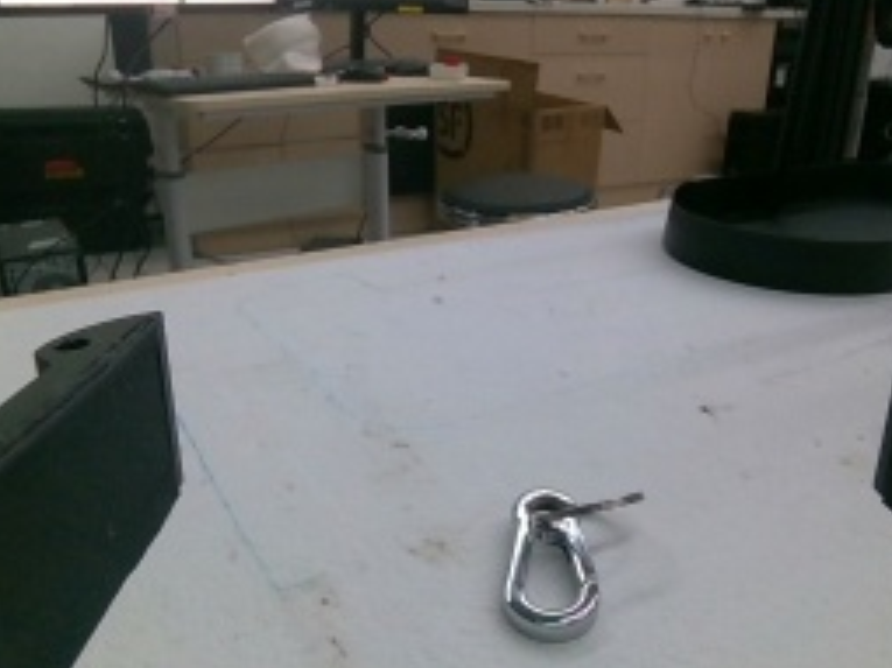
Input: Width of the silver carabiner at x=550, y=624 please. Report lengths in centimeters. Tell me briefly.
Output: 2.2cm wide.
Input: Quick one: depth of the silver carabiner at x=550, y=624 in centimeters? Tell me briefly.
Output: Maybe 18.1cm.
